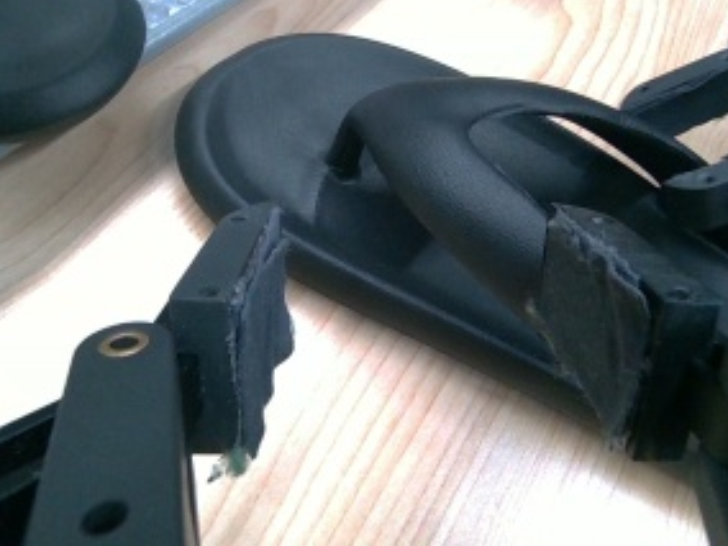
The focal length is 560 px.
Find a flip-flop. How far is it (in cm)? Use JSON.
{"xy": [421, 170], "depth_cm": 15.6}
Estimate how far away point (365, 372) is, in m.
0.180
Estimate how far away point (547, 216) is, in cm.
13.9
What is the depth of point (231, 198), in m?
0.181
